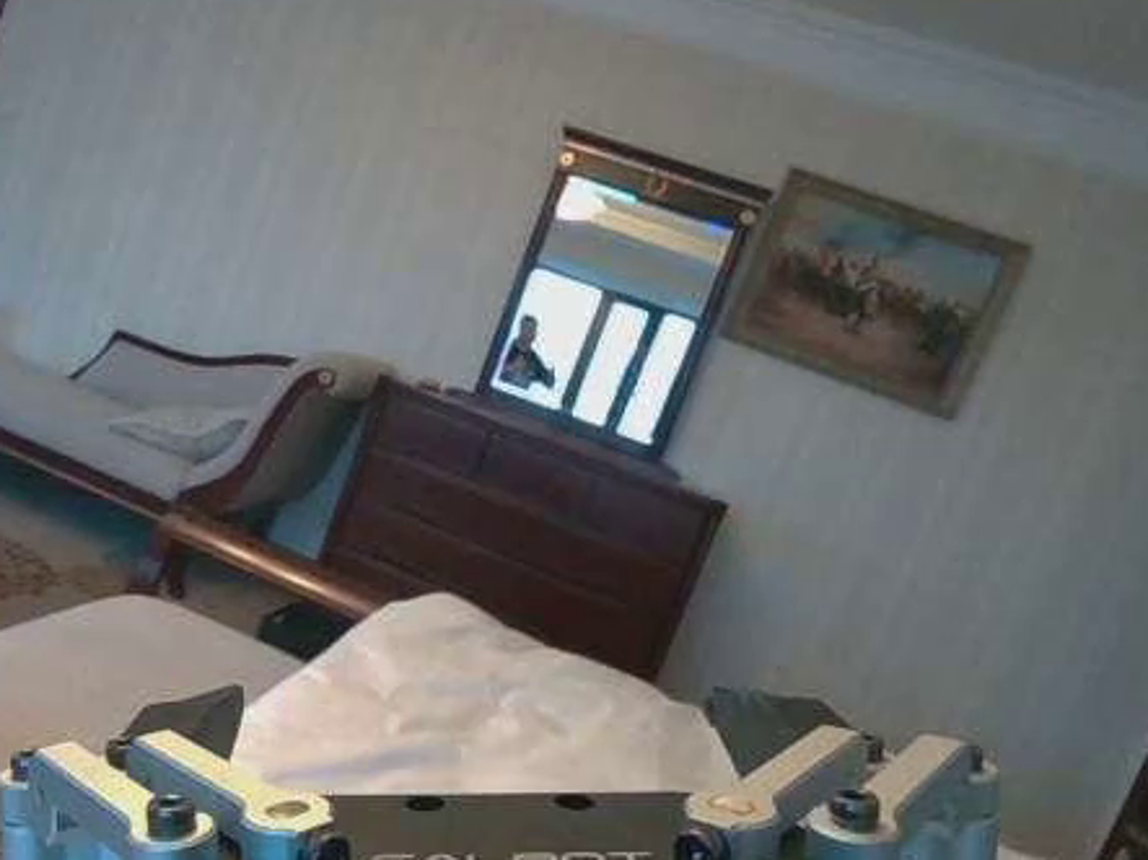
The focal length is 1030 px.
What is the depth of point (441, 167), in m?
4.84
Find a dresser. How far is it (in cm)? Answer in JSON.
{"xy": [571, 537], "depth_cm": 422.7}
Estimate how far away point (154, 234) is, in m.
5.10
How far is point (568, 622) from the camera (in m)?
4.25
